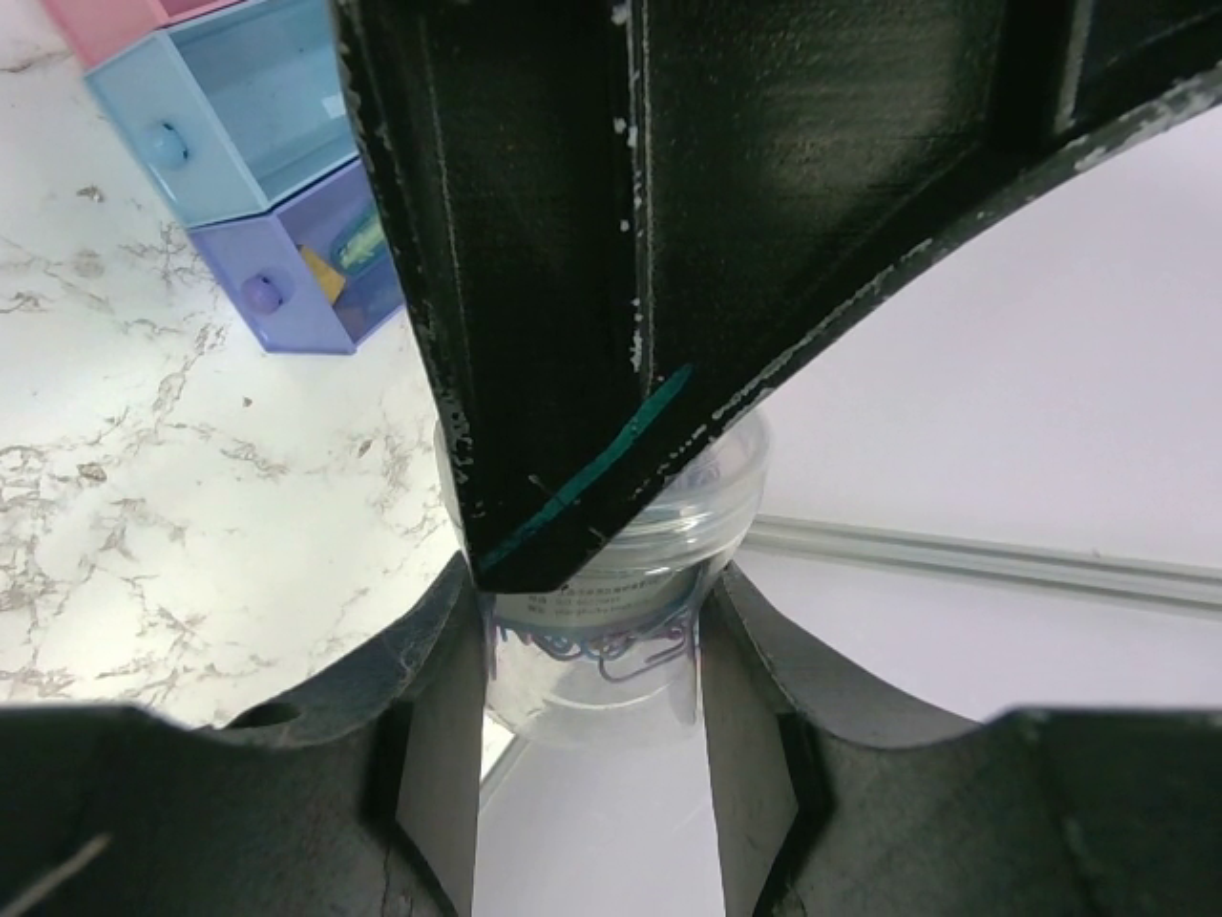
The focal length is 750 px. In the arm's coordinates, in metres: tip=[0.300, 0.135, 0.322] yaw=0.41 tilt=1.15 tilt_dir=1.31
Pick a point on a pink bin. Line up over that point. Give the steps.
Pink bin: pixel (100, 27)
Where the gripper would land: (35, 483)
Offset right in the image ≈ 0.020 m
Offset up in the image ≈ 0.192 m
Image right, in the arm's axes = (cos(yaw), sin(yaw)) = (cos(0.41), sin(0.41)) = (0.917, 0.399)
Image up, in the arm's axes = (-sin(yaw), cos(yaw)) = (-0.399, 0.917)
Move = offset right × image right + offset up × image up = 0.020 × (0.917, 0.399) + 0.192 × (-0.399, 0.917) = (-0.058, 0.184) m
Goal = tip + move = (0.300, 0.135) + (-0.058, 0.184) = (0.242, 0.319) m
Distance to move = √((-0.058)² + 0.184²) = 0.193 m
Lined up before the move (within 0.02 m)? 0.193 ≥ 0.02, so no
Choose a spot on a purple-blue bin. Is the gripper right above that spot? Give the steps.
Purple-blue bin: pixel (260, 256)
Where the gripper would land: (35, 483)
Offset right in the image ≈ 0.077 m
Offset up in the image ≈ 0.104 m
Image right, in the arm's axes = (cos(yaw), sin(yaw)) = (cos(0.41), sin(0.41)) = (0.917, 0.399)
Image up, in the arm's axes = (-sin(yaw), cos(yaw)) = (-0.399, 0.917)
Move = offset right × image right + offset up × image up = 0.077 × (0.917, 0.399) + 0.104 × (-0.399, 0.917) = (0.029, 0.126) m
Goal = tip + move = (0.300, 0.135) + (0.029, 0.126) = (0.329, 0.261) m
Distance to move = √(0.029² + 0.126²) = 0.129 m
Lined up (within 0.02 m)? 0.129 ≥ 0.02, so no
